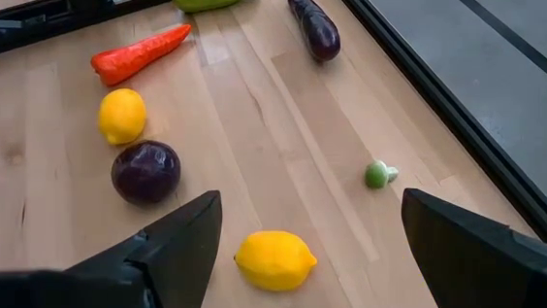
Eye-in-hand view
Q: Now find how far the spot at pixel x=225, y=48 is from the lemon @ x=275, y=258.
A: That's roughly 32.1 centimeters.
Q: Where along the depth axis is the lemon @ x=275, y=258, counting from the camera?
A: Approximately 26.4 centimeters.
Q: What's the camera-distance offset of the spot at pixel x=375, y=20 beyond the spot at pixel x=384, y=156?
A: 9.9 centimeters more distance.
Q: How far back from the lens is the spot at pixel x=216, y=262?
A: The depth is 31.0 centimeters.
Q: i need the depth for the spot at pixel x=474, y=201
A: The depth is 31.9 centimeters.
